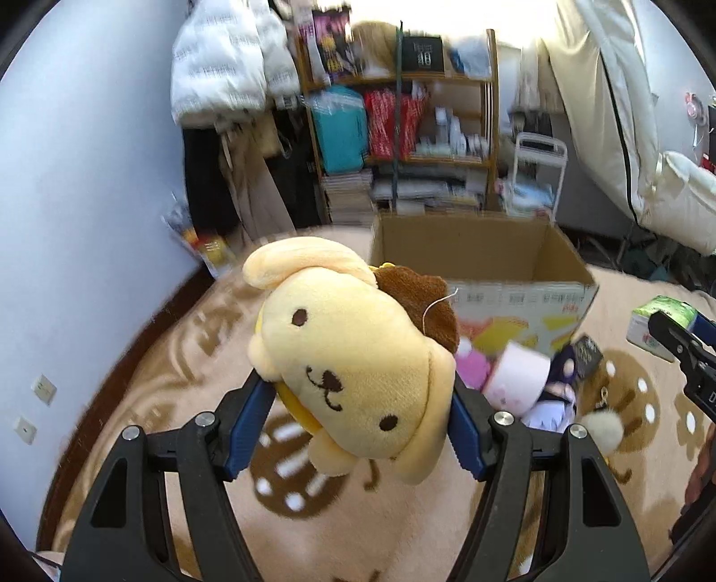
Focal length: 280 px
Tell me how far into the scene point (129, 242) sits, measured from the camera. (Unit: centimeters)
79.6
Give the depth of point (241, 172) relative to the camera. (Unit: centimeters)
91.6
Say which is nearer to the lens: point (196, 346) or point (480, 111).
point (196, 346)
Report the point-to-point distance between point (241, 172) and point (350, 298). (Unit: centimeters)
103.1
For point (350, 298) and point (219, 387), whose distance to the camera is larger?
point (219, 387)
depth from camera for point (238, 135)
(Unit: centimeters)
81.9
